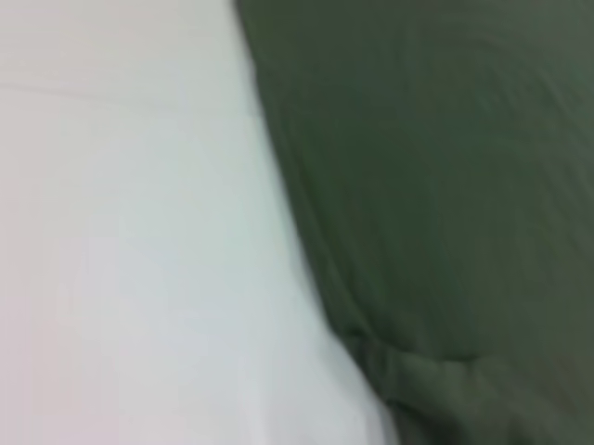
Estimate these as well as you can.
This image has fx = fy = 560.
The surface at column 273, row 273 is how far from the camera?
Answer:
290 mm
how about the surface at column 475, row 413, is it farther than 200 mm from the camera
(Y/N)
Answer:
Y
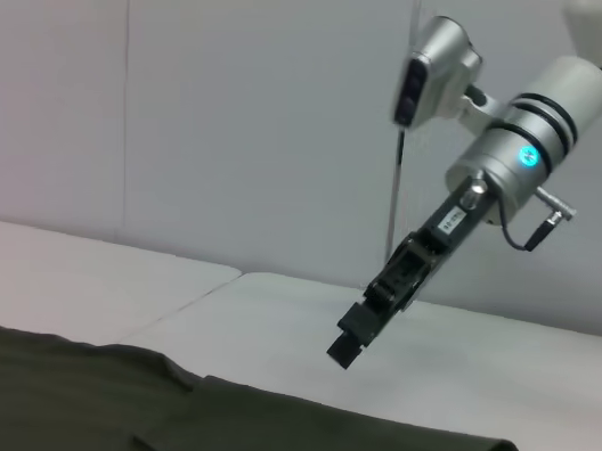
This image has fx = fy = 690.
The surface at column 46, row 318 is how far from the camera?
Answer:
684 mm
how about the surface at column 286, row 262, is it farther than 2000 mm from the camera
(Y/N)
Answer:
N
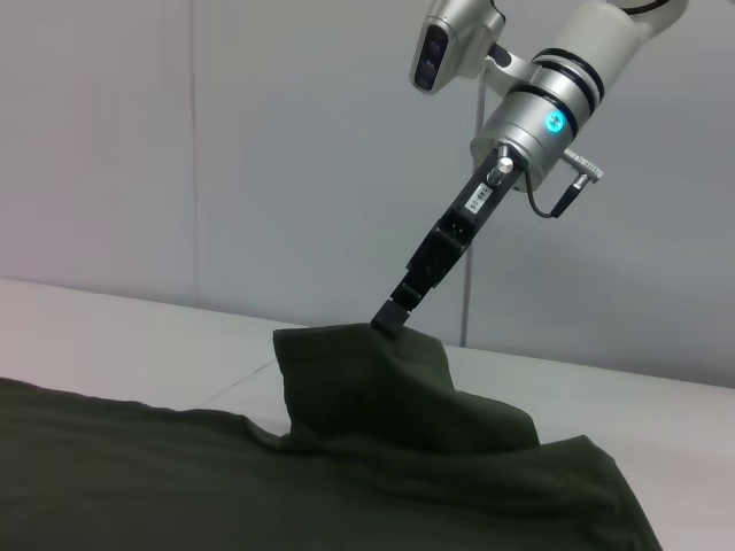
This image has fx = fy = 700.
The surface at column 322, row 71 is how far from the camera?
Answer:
836 mm
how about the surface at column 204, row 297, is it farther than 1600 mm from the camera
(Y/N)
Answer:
N
